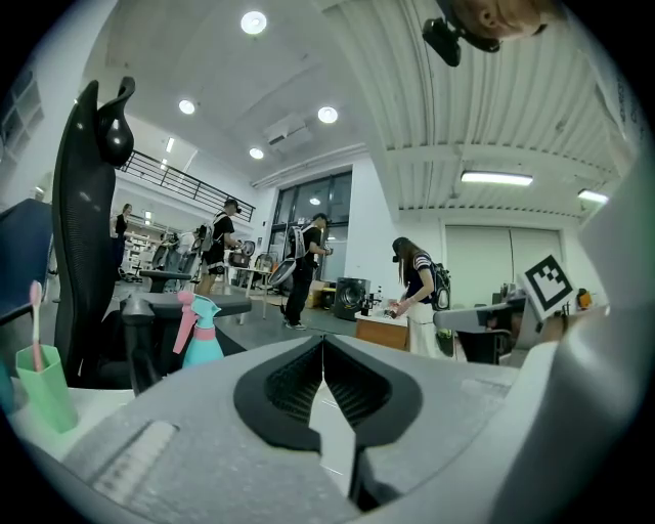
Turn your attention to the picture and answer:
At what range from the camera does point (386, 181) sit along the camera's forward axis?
221.7 centimetres

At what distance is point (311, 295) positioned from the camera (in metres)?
3.828

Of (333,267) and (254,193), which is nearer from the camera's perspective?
(333,267)

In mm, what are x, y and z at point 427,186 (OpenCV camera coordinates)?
(1910, -1372, 2417)

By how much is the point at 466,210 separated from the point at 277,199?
20.759 ft

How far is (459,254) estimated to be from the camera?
280.8 cm

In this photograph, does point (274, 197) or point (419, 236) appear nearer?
point (419, 236)

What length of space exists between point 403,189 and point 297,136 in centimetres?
388.7

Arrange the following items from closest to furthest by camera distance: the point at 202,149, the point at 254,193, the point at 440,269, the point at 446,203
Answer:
the point at 440,269
the point at 446,203
the point at 202,149
the point at 254,193

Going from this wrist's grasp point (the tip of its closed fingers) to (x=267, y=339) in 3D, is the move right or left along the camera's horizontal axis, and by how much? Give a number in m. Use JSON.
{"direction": "left", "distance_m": 0.654}

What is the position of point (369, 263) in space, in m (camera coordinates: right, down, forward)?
(1.101, 0.081, 3.676)

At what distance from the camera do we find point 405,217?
3430 millimetres

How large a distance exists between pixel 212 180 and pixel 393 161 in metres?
5.977

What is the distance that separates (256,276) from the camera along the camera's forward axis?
5.128 meters

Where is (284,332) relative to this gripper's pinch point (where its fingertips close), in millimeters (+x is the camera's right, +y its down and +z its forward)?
(-543, 895, 1782)

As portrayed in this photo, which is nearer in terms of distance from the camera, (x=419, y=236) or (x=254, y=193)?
(x=419, y=236)

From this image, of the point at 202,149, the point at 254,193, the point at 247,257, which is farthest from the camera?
the point at 254,193

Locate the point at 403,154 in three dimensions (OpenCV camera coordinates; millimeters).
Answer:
(1101, -1484, 1771)

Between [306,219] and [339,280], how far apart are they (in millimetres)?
2900

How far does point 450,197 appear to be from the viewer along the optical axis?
2.028 metres

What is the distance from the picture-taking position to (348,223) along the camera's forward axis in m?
4.399

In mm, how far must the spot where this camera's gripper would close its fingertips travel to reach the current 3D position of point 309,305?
3868

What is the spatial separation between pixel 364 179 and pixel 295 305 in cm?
395.3

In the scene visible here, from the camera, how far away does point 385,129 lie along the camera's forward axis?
151.0cm

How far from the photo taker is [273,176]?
18.169 feet

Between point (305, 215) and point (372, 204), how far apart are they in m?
2.407

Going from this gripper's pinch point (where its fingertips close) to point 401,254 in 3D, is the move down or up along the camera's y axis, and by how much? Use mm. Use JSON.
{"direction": "up", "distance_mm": 108}
